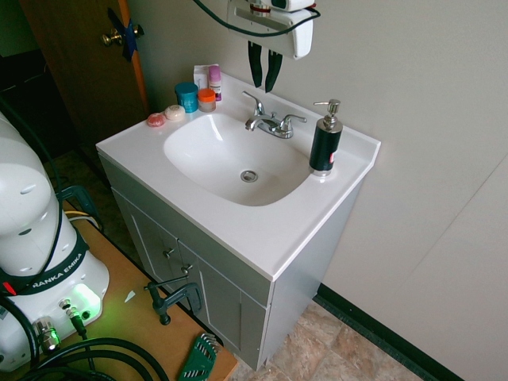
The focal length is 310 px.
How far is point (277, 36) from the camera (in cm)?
56.3
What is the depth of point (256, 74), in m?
0.666
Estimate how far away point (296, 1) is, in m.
0.496
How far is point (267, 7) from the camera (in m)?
0.542
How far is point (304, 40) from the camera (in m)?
0.540
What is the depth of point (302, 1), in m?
0.503
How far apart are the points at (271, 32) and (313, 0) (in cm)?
8.7
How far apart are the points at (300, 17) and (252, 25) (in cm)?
11.5
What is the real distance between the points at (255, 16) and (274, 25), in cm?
5.0
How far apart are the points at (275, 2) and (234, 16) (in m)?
0.133
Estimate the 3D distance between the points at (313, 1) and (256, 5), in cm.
9.8
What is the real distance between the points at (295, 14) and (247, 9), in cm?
12.3
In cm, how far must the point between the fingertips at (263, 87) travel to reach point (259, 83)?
1.4
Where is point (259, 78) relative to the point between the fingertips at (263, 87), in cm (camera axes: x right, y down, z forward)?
-0.7, -1.8, -0.2
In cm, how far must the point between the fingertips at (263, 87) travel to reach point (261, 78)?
2.0
